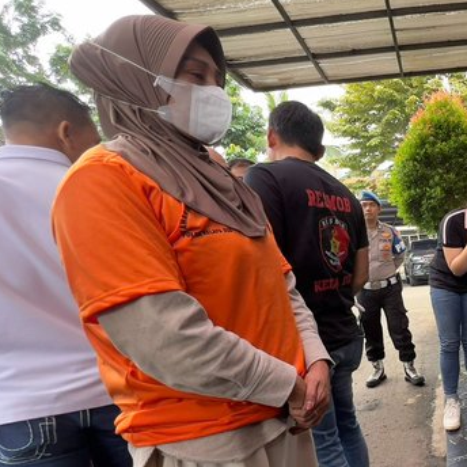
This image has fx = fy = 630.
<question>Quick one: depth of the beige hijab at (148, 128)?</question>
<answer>4.6 ft</answer>
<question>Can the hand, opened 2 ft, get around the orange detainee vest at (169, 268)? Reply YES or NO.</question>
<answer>YES</answer>
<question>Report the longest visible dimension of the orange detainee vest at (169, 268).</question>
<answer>2.2 ft</answer>
